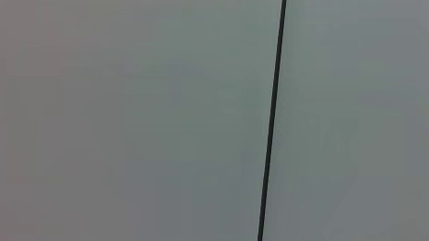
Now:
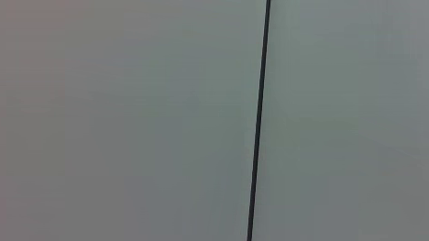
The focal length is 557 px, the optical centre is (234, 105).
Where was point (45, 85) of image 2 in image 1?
[51, 49]
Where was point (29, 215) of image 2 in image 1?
[33, 185]
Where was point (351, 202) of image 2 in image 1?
[371, 180]
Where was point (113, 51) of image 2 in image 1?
[123, 15]
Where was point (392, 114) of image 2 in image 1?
[418, 88]
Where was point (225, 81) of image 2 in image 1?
[241, 49]
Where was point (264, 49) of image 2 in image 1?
[282, 17]
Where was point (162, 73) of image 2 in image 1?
[175, 40]
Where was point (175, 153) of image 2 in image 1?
[187, 124]
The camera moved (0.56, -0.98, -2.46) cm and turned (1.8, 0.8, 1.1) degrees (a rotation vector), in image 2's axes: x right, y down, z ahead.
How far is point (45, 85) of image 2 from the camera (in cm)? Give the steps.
Same point in image 1: (51, 49)
Lens distortion: small
With the camera's turn undone = (51, 49) rotated by (-1.8, -0.8, -1.1) degrees = (42, 70)
Shift in y = 70 - 85 = -15 px
Pixels from centre = 70 - 105 = -35 px
Depth = (focal length × move down - pixels from centre × move ahead) / shift = (557 × (-0.98) - (-35) × (-2.46)) / (-15) = (-545.86 - 86.1) / (-15) = -631.96 / (-15) = 42.1 cm
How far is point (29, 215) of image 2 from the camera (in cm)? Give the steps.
Same point in image 1: (33, 185)
Lens distortion: small
With the camera's turn undone = (33, 185) rotated by (-1.8, -0.8, -1.1) degrees = (25, 207)
Shift in y = 207 - 215 = -8 px, too small to triangulate
Depth ≈ 41.5 cm
